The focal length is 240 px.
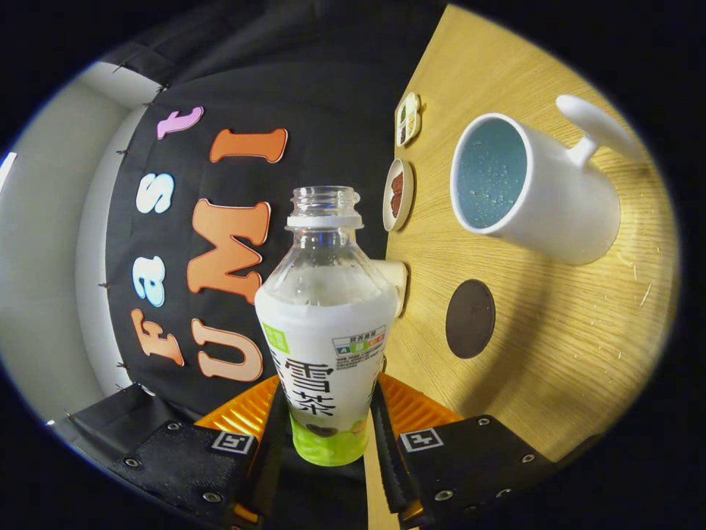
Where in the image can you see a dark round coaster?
[470,319]

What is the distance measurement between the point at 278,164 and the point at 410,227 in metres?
0.473

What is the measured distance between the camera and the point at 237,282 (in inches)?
26.85

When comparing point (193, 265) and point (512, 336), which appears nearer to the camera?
point (512, 336)

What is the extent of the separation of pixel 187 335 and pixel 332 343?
0.924 m

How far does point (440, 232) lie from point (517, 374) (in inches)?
10.25

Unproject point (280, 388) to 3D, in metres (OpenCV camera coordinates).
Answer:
(-0.039, 0.078, 0.113)

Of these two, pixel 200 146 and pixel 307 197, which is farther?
pixel 200 146

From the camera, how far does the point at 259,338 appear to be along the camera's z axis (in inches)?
28.14

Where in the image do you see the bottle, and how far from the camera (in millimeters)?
[326,323], 75 millimeters

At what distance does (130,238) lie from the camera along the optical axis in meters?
0.686

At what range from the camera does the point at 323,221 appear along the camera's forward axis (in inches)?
3.32

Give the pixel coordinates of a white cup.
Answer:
[535,191]

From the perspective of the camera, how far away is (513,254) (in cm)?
17.7

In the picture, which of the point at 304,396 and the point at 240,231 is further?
the point at 240,231

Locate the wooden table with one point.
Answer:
[559,354]

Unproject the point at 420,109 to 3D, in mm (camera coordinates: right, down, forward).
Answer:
(170, -420, 438)

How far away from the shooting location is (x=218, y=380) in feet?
2.424

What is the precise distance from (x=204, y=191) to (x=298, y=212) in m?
0.790

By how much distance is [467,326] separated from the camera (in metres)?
0.224

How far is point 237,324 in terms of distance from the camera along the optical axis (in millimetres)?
708
